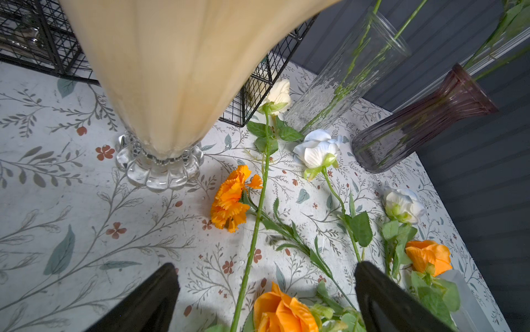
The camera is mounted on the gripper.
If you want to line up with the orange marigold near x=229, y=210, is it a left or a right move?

left

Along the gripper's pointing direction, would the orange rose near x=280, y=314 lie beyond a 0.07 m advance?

nope

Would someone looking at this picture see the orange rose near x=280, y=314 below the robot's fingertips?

yep

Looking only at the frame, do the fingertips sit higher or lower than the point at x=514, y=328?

higher

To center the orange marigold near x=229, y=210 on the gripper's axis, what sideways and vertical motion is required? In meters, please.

left by 0.039 m; down by 0.043 m

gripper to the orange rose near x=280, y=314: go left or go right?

right

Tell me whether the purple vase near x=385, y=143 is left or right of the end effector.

right

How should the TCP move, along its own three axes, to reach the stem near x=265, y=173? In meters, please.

right by 0.002 m; down by 0.044 m; forward by 0.175 m

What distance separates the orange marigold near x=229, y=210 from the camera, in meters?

0.202 m

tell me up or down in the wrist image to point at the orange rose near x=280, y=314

down

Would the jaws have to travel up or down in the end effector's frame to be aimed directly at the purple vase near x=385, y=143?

down

